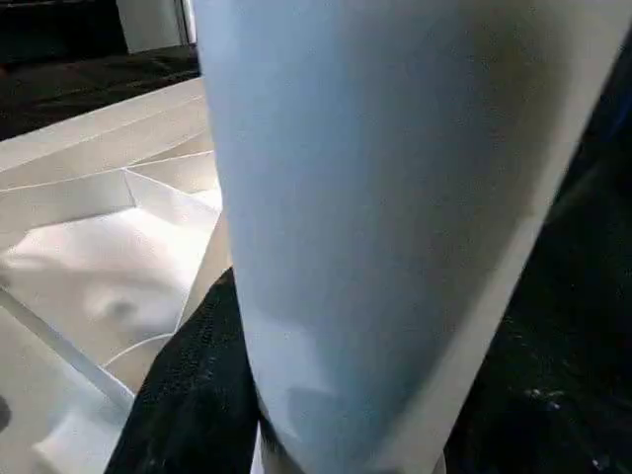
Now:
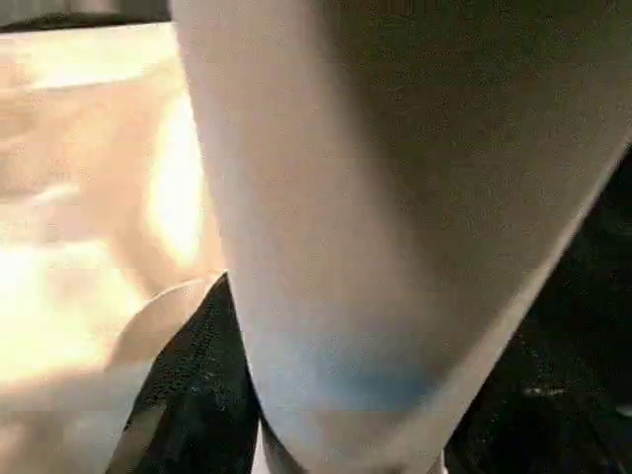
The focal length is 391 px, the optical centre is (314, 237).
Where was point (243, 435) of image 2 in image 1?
on the gripper
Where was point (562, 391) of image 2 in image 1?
on the gripper
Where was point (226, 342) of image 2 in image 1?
on the gripper
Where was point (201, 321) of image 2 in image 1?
on the gripper
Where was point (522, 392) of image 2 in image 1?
on the gripper
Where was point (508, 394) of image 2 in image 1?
on the gripper
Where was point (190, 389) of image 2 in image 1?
on the gripper
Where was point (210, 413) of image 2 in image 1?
on the gripper
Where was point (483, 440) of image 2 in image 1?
on the gripper
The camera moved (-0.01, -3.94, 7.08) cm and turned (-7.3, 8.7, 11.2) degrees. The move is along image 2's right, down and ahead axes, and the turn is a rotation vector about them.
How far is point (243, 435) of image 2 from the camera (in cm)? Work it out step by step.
Same point in image 1: it moves with the camera, so can't triangulate
Depth by eye ~ 7.3 cm
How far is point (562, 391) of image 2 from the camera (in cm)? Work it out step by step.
Same point in image 1: it moves with the camera, so can't triangulate
Depth by eye ~ 6.2 cm
